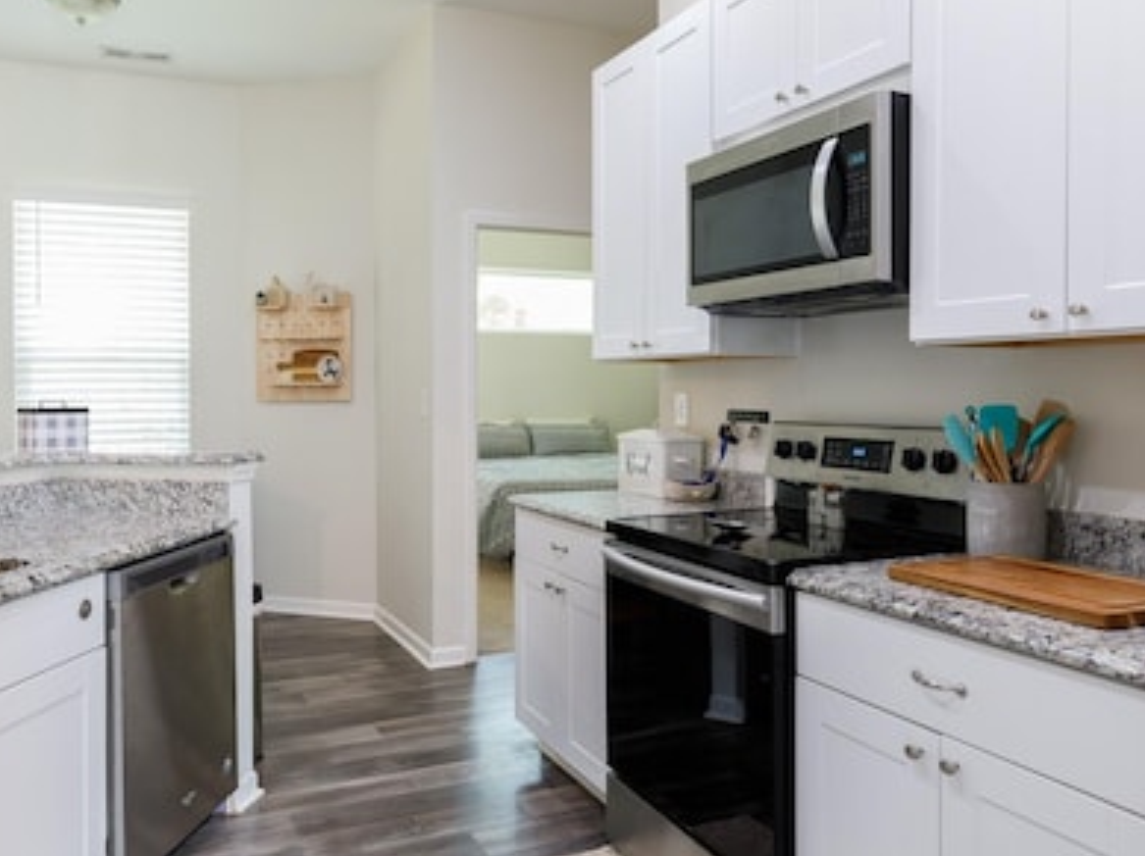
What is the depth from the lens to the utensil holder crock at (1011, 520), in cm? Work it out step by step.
Edges: (965, 520), (1047, 520)
Physical span parallel to the image plane ≈ 16.6 cm
Span in the image = 1047 − 965 = 82 px
Focal length ≈ 960 px
Depth = focal length × physical span ÷ span in the image = 960 × 16.6 ÷ 82 = 194.3 cm
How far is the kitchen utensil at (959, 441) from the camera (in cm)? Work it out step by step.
Edges: (954, 413), (968, 469)
Physical span parallel to the image plane ≈ 12.5 cm
Span in the image = √((968 − 954)² + (469 − 413)²) = 58 px
Depth = focal length × physical span ÷ span in the image = 960 × 12.5 ÷ 58 = 206.9 cm
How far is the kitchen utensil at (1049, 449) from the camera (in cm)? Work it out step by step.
Edges: (1069, 416), (1028, 483)
Physical span parallel to the image plane ≈ 15.7 cm
Span in the image = √((1069 − 1028)² + (483 − 416)²) = 79 px
Depth = focal length × physical span ÷ span in the image = 960 × 15.7 ÷ 79 = 190.8 cm
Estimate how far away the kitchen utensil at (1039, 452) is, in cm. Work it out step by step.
Edges: (1057, 411), (1026, 482)
Physical span parallel to the image plane ≈ 15.9 cm
Span in the image = √((1057 − 1026)² + (482 − 411)²) = 77 px
Depth = focal length × physical span ÷ span in the image = 960 × 15.9 ÷ 77 = 198.2 cm
